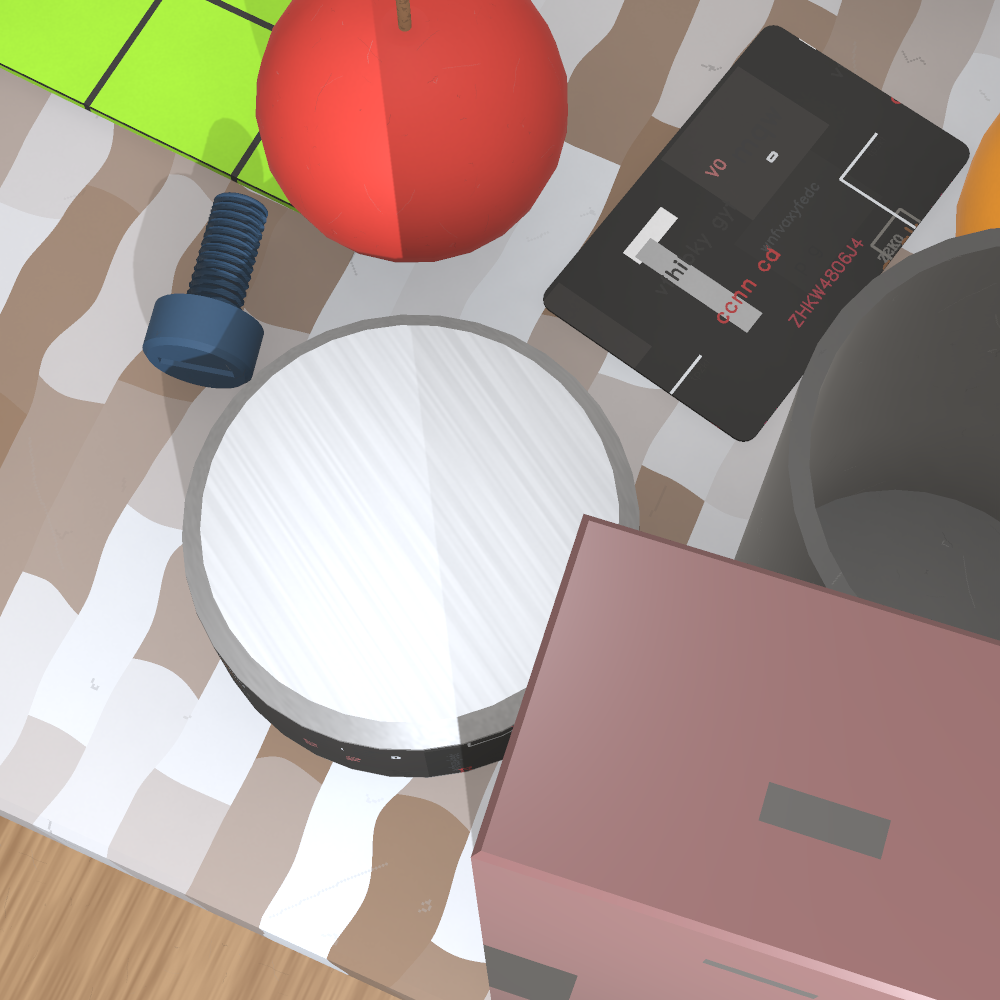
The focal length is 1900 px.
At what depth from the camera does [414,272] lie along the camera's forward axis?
0.40 m

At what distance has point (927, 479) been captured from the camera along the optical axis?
1.233 feet

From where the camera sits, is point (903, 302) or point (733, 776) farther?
point (903, 302)

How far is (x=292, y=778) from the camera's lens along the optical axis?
1.211ft

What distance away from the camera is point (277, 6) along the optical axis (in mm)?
422

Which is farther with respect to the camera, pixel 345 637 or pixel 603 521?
pixel 345 637

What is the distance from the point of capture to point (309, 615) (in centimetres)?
34.3

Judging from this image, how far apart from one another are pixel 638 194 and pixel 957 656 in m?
0.23

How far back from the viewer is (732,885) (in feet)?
0.60

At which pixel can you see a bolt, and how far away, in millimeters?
(210, 309), 377 millimeters

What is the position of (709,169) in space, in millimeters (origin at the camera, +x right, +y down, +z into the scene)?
(45, -71, 411)

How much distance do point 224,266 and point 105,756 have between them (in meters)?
0.10

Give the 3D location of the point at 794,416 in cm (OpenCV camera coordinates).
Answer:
(4.2, -1.2, 27.1)

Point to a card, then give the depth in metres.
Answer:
(756, 230), 0.406 metres

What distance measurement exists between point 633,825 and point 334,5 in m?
0.22

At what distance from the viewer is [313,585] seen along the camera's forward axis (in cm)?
34.5

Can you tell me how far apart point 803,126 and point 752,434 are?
7.3cm

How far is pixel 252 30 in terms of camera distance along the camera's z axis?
0.42 meters

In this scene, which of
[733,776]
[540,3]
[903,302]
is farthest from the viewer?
[540,3]
